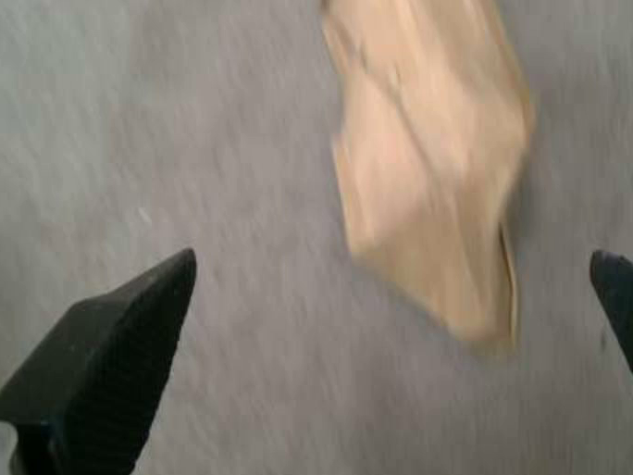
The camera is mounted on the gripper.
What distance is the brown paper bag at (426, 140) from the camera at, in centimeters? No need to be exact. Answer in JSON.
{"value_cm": 24}

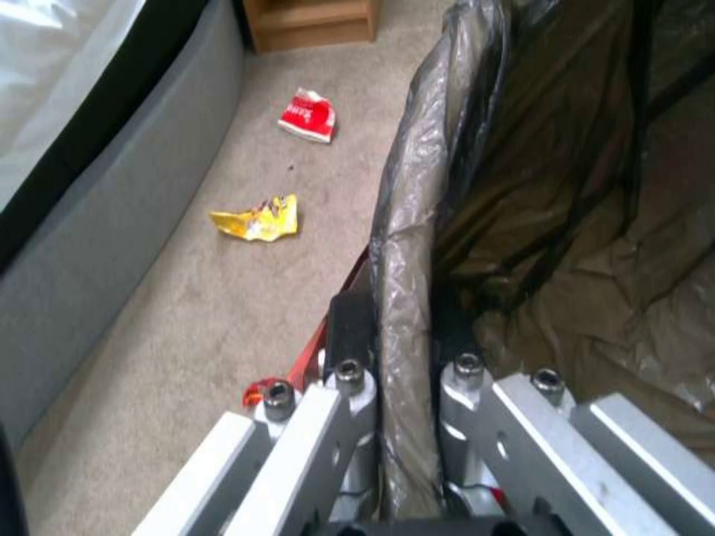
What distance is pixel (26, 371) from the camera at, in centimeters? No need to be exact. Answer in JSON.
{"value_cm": 63}

